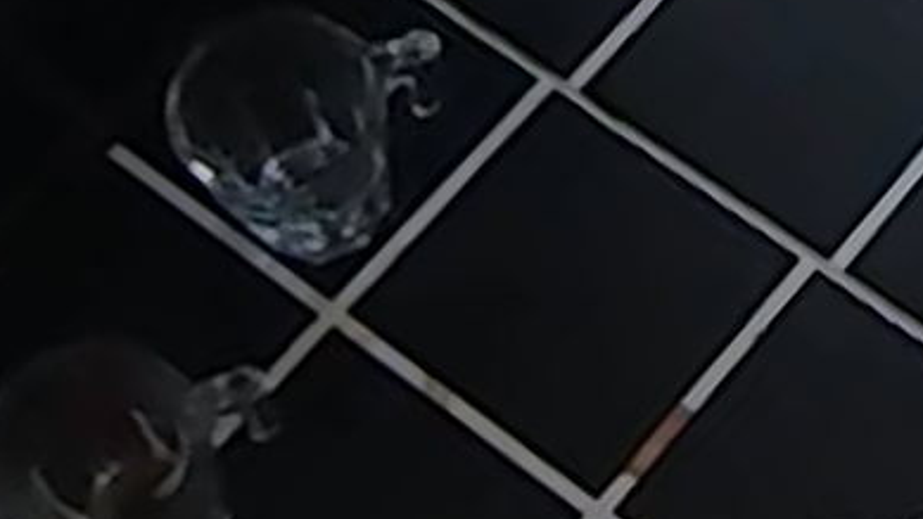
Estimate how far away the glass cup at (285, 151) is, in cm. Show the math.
Edge pixels: (163, 111), (437, 111)
Physical size ~ 7.8 cm
Size in pixels = 437 - 163 = 274 px
Focal length ~ 1880 px
Depth = focal length * physical size / size in pixels = 1880 * 7.8 / 274 = 53.5 cm
